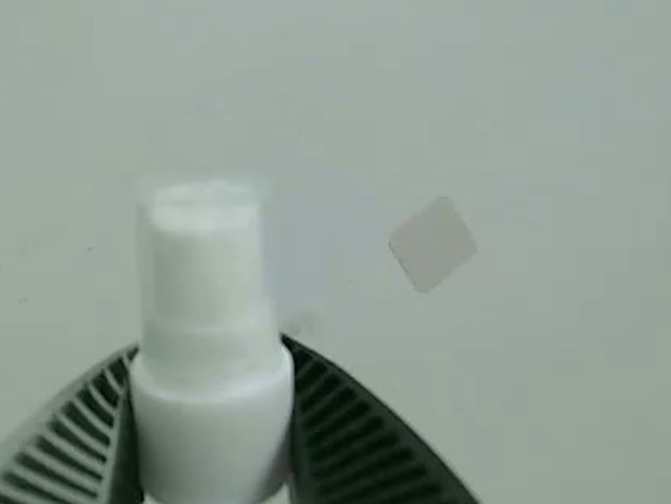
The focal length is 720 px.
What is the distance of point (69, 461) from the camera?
0.374 ft

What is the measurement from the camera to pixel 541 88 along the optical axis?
1.680 ft

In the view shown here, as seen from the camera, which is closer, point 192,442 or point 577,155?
point 192,442

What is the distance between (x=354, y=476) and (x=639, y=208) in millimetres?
504

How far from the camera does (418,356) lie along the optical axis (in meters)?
0.53

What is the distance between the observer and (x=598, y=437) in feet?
1.99

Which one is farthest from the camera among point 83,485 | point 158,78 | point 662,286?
point 662,286

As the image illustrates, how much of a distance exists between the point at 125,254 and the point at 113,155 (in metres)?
0.06

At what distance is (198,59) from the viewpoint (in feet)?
1.42

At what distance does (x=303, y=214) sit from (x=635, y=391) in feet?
1.05

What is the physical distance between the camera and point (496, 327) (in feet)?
1.80

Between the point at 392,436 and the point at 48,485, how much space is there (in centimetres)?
5.6

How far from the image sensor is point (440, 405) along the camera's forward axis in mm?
548

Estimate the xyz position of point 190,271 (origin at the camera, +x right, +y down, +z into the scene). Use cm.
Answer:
(-2.6, 0.4, 12.6)

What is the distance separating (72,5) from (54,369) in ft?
0.72

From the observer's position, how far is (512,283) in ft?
1.78

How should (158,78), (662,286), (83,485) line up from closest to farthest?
(83,485), (158,78), (662,286)

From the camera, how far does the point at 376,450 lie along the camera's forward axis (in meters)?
0.12

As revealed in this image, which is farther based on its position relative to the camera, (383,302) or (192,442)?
(383,302)

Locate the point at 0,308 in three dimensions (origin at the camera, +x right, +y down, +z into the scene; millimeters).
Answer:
(-201, 34, 418)

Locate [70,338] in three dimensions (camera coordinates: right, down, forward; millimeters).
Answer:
(-164, 54, 435)

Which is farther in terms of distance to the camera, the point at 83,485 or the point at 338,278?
the point at 338,278

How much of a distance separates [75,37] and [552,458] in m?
0.47
